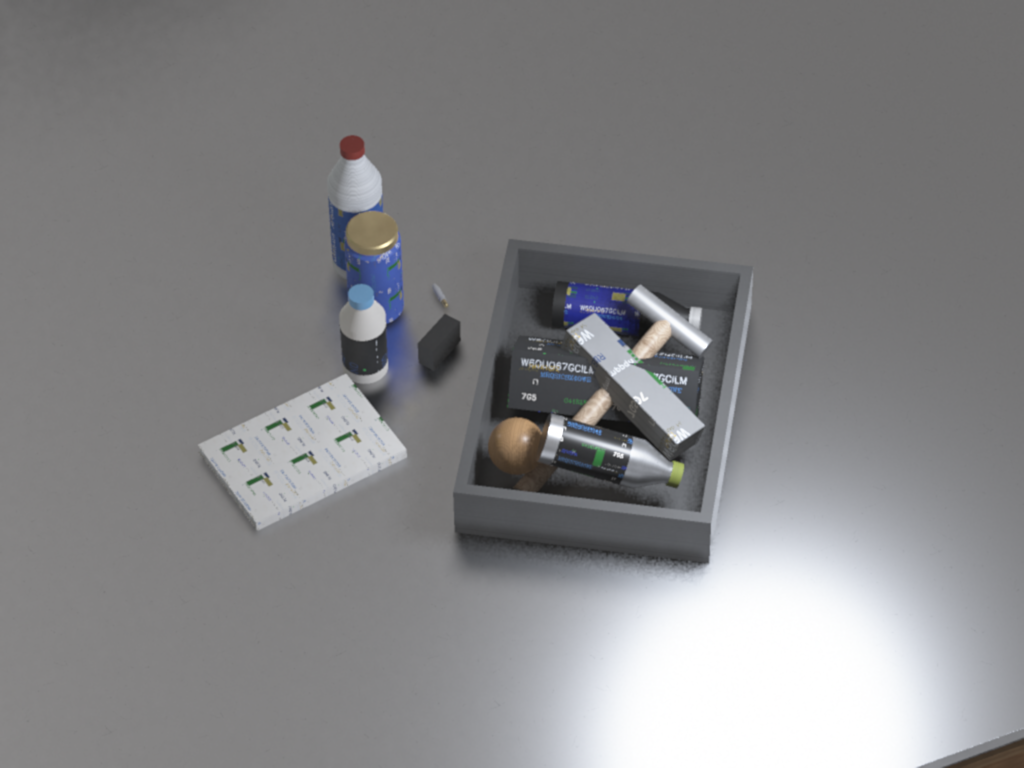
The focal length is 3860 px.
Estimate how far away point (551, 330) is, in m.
4.707
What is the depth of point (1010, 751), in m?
3.921
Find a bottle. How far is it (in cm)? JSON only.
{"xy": [363, 336], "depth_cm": 459.3}
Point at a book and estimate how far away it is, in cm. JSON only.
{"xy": [302, 451], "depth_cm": 457.3}
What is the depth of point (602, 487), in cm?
454.8
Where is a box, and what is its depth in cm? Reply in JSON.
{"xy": [634, 388], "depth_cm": 452.4}
